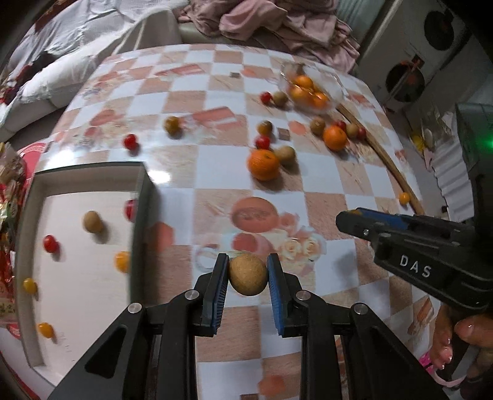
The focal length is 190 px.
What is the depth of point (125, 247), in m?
0.166
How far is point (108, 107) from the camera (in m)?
0.231
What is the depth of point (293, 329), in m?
0.066
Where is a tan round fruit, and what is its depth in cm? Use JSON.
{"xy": [248, 278], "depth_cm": 10.4}
